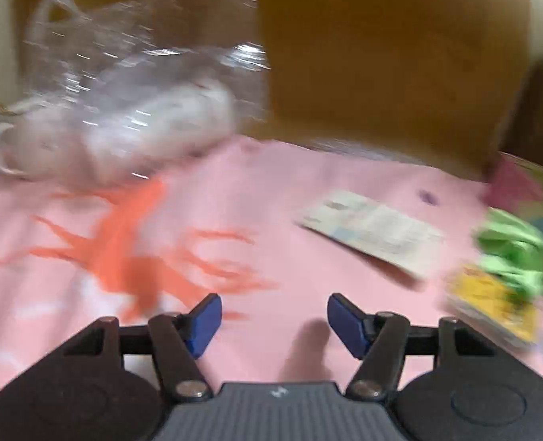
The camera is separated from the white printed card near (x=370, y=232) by 235 mm.
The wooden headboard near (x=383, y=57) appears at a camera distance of 304 mm.
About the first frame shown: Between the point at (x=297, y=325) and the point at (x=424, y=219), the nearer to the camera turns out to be the point at (x=297, y=325).
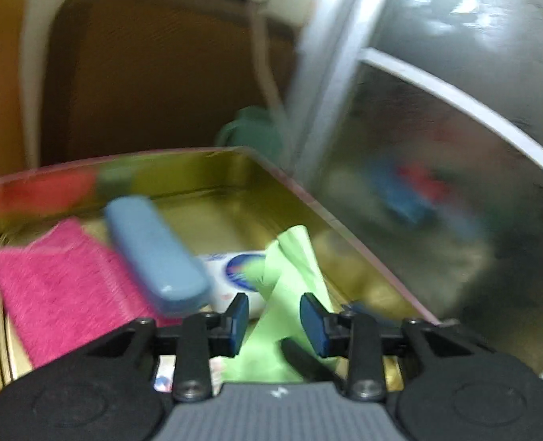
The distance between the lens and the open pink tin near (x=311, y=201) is 303 mm.
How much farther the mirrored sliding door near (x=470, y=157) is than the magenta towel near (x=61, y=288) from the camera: 164 mm.
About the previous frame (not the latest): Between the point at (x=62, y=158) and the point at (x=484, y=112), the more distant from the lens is the point at (x=484, y=112).
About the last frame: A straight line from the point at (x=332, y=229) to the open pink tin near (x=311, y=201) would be 41 mm long.
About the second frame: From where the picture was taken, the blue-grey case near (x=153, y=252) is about 225 mm away.
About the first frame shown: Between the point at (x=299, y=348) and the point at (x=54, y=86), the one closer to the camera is the point at (x=299, y=348).
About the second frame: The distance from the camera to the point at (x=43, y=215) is 237 mm.
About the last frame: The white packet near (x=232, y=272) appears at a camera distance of 260 mm.
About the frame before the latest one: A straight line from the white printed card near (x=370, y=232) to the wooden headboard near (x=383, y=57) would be 228 mm long.
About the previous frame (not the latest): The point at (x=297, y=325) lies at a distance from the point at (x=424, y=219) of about 177 mm.
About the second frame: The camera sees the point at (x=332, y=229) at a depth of 279 mm.
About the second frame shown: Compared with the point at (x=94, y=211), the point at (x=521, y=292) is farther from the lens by 51 mm.
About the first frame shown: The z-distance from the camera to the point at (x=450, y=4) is 238 mm.
